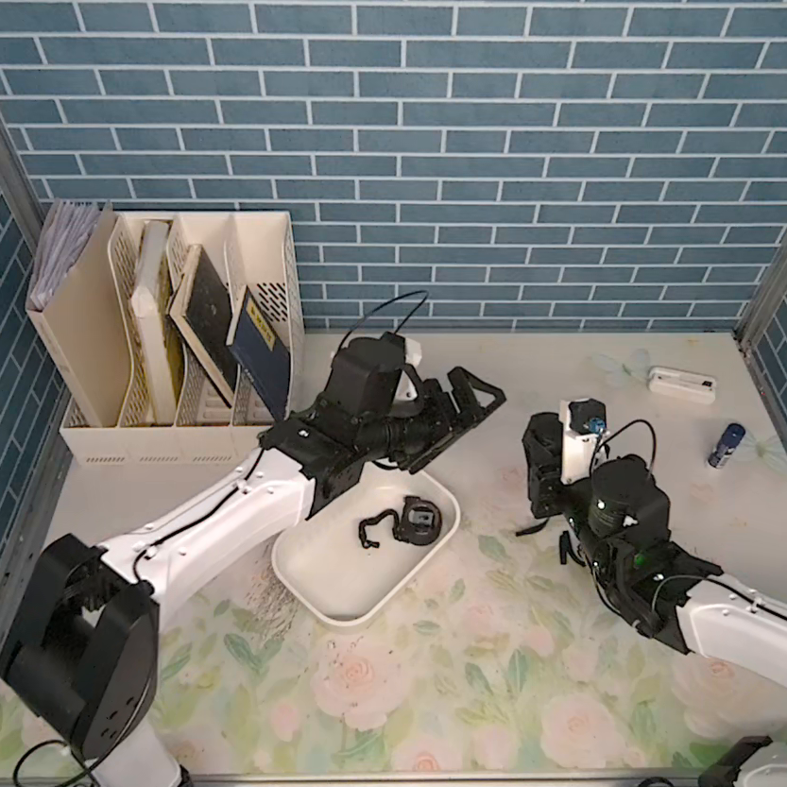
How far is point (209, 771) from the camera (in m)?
0.794
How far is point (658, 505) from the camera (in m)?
0.627
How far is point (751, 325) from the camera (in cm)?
124.2
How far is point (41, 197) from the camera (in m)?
1.052
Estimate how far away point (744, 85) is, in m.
0.928
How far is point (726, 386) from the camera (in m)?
1.166
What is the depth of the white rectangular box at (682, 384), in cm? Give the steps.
True size ≈ 11.5 cm
Opposite edges: (647, 376), (717, 391)
Apparent size = √((717 − 647)² + (391 − 376)²) = 72 px
Focal length ≈ 700 px
Distance from the camera = focal length × true size / apparent size = 700 × 11.5 / 72 = 111.8 cm
